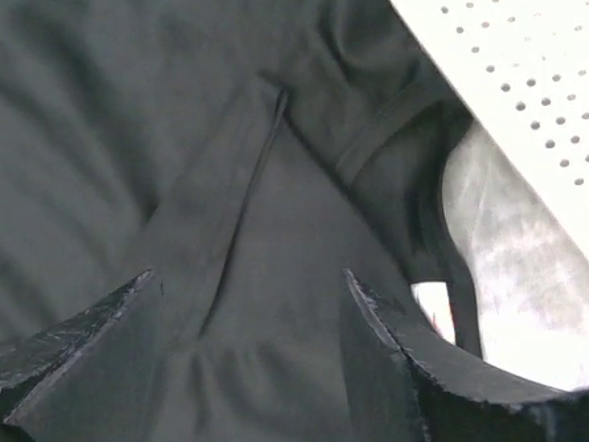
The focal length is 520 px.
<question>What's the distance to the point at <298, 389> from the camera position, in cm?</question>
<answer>28.4</answer>
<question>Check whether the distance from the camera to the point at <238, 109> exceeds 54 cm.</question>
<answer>No.</answer>
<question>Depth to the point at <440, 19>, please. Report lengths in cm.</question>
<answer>25.0</answer>
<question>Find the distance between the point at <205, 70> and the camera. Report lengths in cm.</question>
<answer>25.6</answer>
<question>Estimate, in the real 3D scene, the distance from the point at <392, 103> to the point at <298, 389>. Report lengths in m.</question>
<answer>0.159</answer>
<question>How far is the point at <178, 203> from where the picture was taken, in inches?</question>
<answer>10.5</answer>
